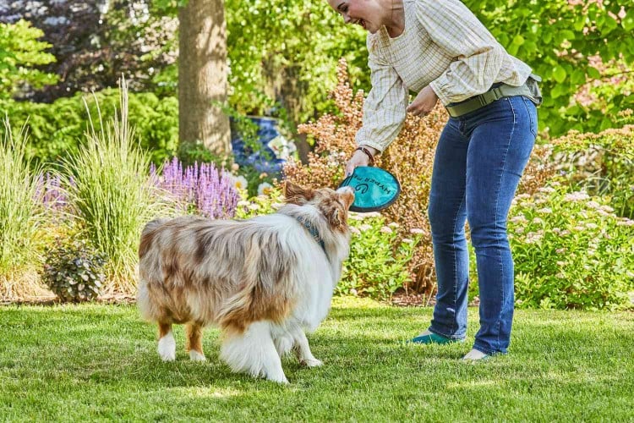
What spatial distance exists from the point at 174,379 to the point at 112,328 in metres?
1.71

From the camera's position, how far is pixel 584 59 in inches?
402

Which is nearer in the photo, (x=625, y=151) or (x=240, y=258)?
(x=240, y=258)

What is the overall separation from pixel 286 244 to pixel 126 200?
12.1 feet

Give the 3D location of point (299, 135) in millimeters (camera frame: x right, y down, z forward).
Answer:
(-370, -1613, 16938)

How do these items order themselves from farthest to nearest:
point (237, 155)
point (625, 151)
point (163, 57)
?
point (163, 57)
point (237, 155)
point (625, 151)

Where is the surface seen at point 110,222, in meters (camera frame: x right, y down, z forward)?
(-1.89, 0.10, 7.25)

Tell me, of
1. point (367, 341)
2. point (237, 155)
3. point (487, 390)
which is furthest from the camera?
point (237, 155)

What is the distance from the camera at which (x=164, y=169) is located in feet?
28.7

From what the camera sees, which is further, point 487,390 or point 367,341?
point 367,341

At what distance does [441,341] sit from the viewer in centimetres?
492

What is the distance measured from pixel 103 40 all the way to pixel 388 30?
13.8 m

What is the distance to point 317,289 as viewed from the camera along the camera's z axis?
13.2 ft

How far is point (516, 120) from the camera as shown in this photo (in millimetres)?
4156

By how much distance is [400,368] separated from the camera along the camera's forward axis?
13.7ft

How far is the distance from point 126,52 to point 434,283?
443 inches

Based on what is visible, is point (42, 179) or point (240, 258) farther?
point (42, 179)

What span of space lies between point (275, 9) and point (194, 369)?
12.6 m

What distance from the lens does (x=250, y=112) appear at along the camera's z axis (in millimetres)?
20875

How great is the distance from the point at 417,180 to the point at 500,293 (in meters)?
3.53

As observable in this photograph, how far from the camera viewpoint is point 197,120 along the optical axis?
11484mm

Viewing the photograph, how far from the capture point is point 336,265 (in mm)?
4191

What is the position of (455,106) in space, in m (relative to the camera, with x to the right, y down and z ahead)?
(0.75, -0.57, 4.30)
